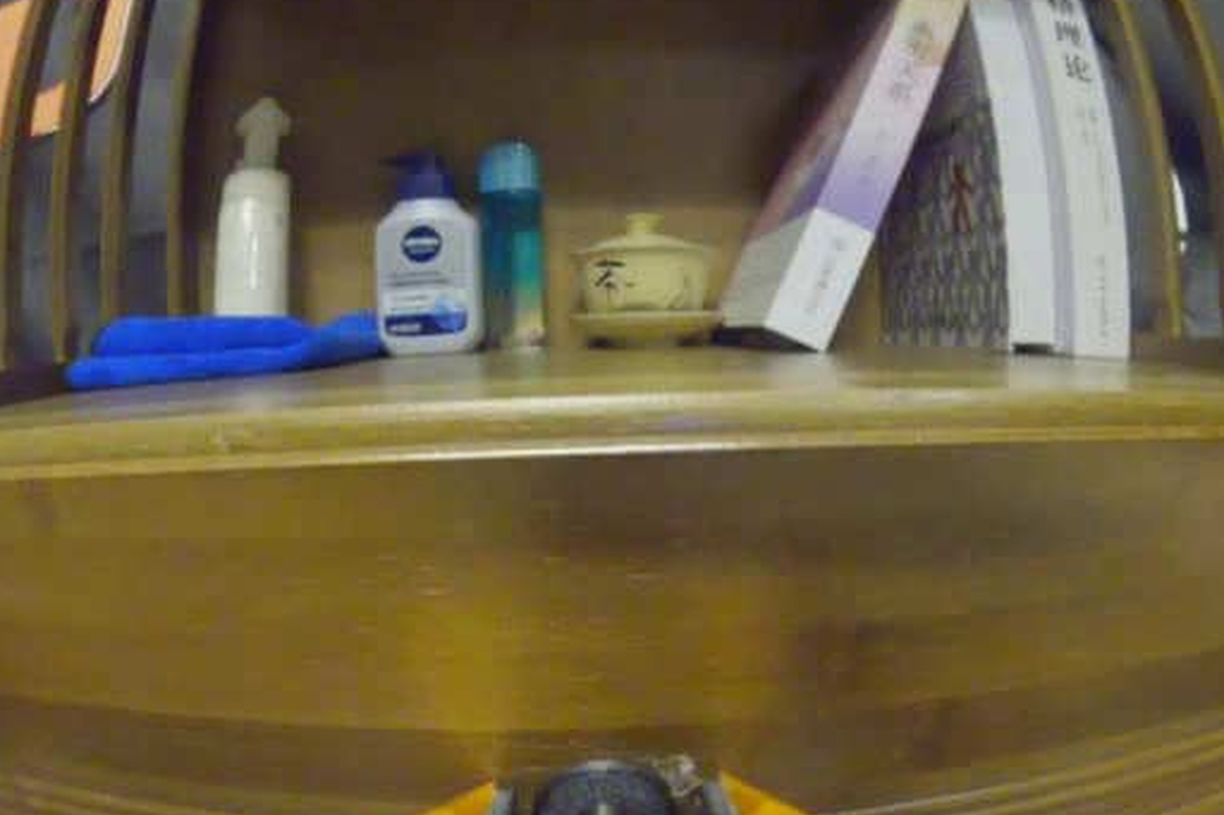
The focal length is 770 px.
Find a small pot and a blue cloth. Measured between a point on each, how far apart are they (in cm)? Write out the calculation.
Small pot: at (646, 268), depth ≈ 38.1 cm
Blue cloth: at (158, 352), depth ≈ 31.8 cm
Gap in the image plane ≈ 24.2 cm
Depth gap = 38.1 - 31.8 = 6.3 cm
Total distance = √(gap in the image plane² + depth gap²) = √(24.2² + 6.3²) = 25.0 cm
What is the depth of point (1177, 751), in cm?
14.5
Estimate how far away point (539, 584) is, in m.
0.131
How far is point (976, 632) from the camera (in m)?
0.136
